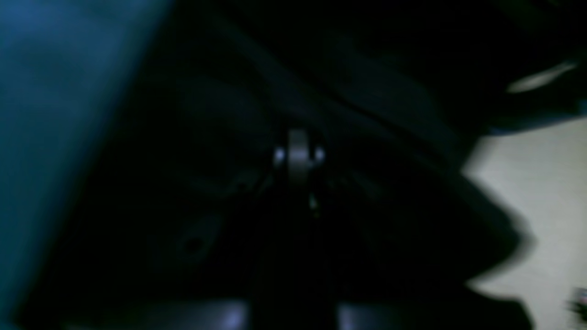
<question>The spot at pixel <30, 53> from the spot at pixel <136, 58>, distance, in inches? Round it. Format: JSON</question>
<answer>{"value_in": 2}</answer>
